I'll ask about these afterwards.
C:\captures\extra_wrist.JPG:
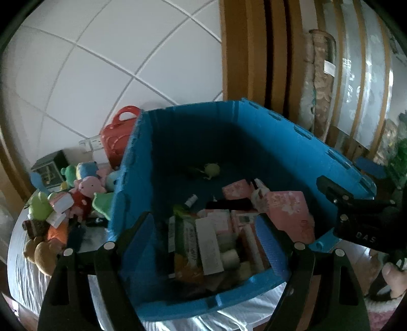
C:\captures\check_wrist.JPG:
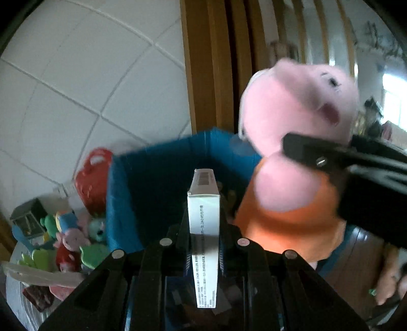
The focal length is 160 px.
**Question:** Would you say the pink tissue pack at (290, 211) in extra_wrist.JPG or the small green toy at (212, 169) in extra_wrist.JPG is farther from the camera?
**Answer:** My answer is the small green toy.

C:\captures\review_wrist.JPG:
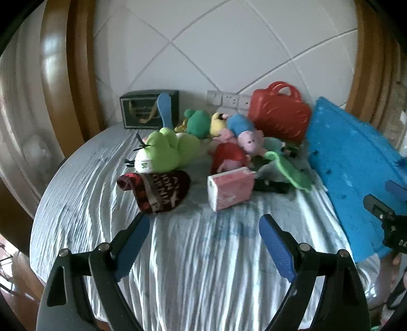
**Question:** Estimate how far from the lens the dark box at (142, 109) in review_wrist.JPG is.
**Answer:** It's roughly 628 mm from the lens.

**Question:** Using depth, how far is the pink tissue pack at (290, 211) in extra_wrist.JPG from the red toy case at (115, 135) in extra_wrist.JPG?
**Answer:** About 668 mm apart.

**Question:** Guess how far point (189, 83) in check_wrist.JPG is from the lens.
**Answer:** The depth is 608 mm.

